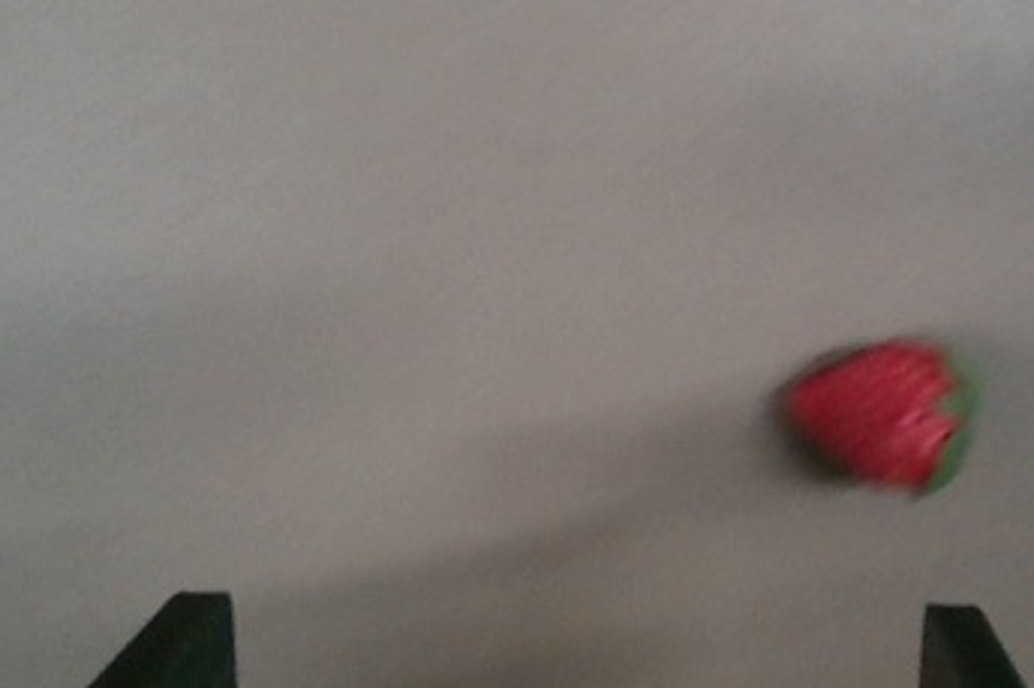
How wide does the hand have to open to take the red strawberry in metres? A rough figure will do. Format: JSON
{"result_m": 0.04}
Checking: how far is the red strawberry from my camera right now in metres? A rough figure will do. Format: JSON
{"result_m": 0.23}
